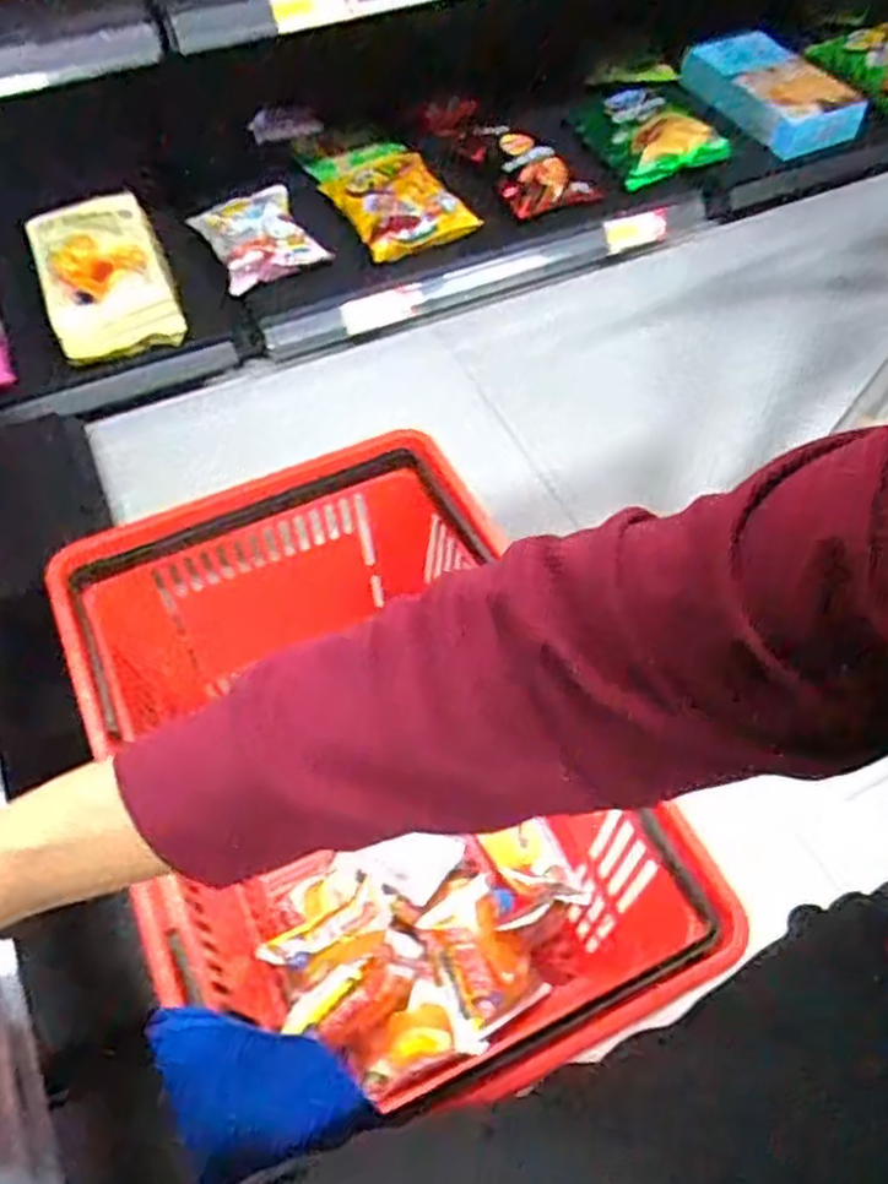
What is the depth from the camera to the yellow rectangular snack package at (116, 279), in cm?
110.1
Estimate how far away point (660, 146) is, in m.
1.228
